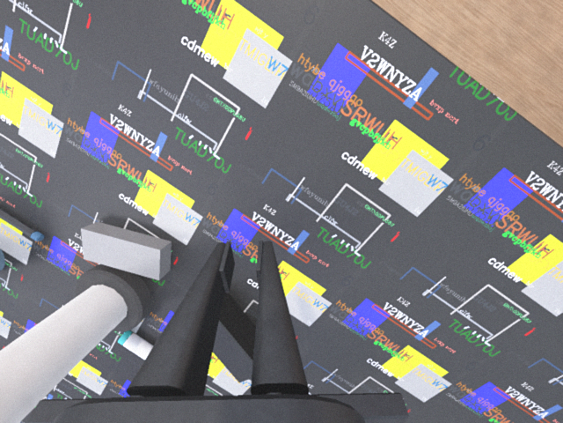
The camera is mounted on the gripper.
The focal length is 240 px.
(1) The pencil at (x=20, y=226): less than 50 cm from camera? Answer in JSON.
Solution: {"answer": true}
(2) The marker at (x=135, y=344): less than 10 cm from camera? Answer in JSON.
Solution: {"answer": false}
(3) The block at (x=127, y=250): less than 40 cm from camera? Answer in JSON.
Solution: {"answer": true}
